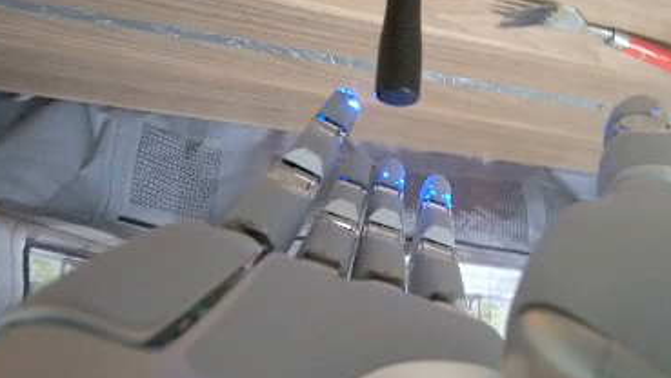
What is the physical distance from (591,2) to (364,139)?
407mm

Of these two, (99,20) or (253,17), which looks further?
(99,20)

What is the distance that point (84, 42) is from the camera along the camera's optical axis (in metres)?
0.448

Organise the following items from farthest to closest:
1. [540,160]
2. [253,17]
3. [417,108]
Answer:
1. [540,160]
2. [417,108]
3. [253,17]

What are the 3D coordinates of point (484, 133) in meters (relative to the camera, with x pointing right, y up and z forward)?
(0.212, 0.073, 0.540)

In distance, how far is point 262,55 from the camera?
415mm

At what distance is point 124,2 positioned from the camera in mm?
362

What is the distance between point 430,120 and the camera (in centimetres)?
52.0

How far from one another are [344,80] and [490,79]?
153mm

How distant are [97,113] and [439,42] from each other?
51.0cm

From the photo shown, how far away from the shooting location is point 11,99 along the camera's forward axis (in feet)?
2.119

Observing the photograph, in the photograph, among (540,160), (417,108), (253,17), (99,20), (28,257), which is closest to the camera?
(253,17)

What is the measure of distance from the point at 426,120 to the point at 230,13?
270 mm

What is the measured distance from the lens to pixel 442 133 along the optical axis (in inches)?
22.15

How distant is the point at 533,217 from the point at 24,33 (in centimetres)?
65.4

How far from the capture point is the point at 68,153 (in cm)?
63.1

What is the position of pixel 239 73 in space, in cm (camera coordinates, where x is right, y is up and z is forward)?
(-9.7, 11.5, 46.6)

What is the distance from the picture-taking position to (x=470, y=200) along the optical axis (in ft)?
2.015

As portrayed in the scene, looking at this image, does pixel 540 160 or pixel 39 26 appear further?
pixel 540 160

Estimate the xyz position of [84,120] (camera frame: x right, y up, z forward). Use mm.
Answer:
(-333, 87, 643)

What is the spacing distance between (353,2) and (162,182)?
0.433 meters

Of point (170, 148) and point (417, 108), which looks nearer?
point (417, 108)

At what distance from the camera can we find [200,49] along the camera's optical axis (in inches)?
16.69
